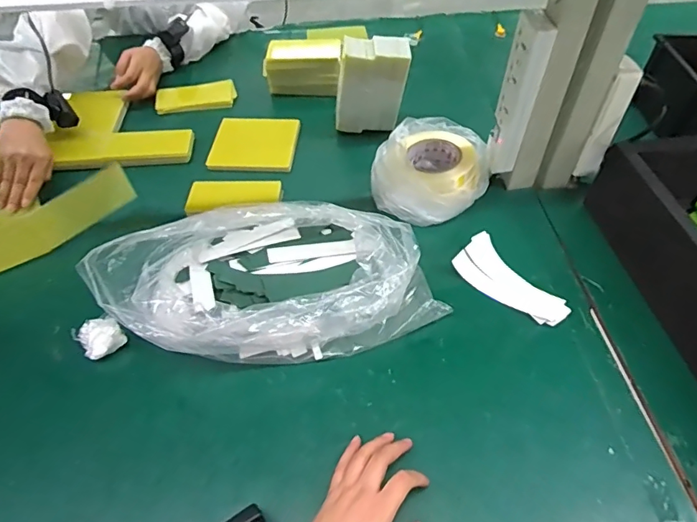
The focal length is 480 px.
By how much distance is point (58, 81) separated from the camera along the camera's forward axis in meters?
0.890

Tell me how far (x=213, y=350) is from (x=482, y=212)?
0.434 metres

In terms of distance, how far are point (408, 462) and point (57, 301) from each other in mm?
491

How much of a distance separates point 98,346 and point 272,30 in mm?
928

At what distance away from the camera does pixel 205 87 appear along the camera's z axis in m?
0.977

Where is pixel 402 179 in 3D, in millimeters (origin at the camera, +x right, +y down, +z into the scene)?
(78, -119, 694)

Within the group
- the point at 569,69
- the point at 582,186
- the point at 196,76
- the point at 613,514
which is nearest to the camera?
the point at 613,514

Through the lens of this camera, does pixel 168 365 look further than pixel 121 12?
No

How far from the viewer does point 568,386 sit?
54.9 centimetres

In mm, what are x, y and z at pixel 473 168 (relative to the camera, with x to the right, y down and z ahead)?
(187, -138, 712)

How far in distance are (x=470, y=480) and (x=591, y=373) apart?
0.637 feet

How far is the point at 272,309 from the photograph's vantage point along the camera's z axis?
1.742 feet

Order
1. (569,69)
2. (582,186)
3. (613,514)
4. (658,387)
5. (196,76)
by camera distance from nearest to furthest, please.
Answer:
(613,514) < (658,387) < (569,69) < (582,186) < (196,76)

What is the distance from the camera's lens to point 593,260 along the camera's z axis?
67.0 cm

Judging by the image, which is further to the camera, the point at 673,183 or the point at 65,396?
the point at 673,183

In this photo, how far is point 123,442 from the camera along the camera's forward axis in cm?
51.7

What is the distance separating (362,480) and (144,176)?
1.918ft

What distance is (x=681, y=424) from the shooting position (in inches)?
20.50

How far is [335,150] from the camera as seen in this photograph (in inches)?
33.72

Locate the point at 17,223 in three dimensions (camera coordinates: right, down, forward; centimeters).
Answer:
(-45.9, -5.2, 66.3)

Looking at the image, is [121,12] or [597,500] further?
[121,12]

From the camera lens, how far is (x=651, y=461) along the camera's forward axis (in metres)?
0.497

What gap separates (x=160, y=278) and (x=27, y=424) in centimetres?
21.6
